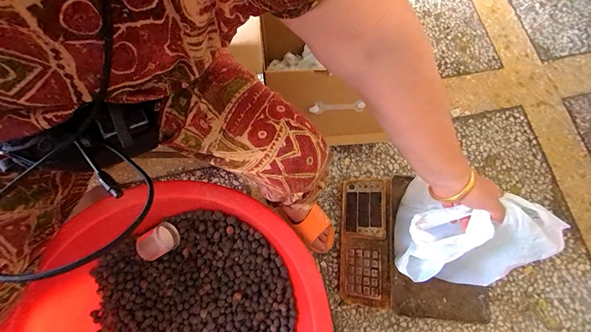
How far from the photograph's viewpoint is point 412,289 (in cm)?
62.8

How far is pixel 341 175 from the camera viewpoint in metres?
0.796

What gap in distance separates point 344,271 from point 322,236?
104mm

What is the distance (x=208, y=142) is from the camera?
1.144ft

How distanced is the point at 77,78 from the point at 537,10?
4.780 ft

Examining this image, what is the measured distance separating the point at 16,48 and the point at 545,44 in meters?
1.419

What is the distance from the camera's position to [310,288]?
17.31 inches

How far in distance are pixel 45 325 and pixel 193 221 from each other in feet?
1.043

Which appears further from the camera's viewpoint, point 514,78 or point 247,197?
point 514,78

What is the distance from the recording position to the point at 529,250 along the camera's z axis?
42.1 centimetres

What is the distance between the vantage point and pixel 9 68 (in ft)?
0.741

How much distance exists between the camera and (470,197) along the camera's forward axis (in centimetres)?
38.0

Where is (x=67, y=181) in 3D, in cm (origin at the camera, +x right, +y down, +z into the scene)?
(-40.2, 2.7, 46.0)

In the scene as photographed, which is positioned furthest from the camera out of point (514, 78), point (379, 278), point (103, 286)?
point (514, 78)

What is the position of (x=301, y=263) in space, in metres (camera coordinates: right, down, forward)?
(0.010, 0.168, 0.449)

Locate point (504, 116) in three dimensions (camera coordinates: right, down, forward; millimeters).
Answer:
(700, -166, 872)

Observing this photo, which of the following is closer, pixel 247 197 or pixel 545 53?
pixel 247 197

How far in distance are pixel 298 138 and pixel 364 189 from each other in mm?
474

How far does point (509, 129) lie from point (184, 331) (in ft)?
3.551

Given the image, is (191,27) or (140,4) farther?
(191,27)

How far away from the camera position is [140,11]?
0.710ft

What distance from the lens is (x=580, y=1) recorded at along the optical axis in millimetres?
1016

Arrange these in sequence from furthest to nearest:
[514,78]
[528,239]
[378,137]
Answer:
[514,78]
[378,137]
[528,239]
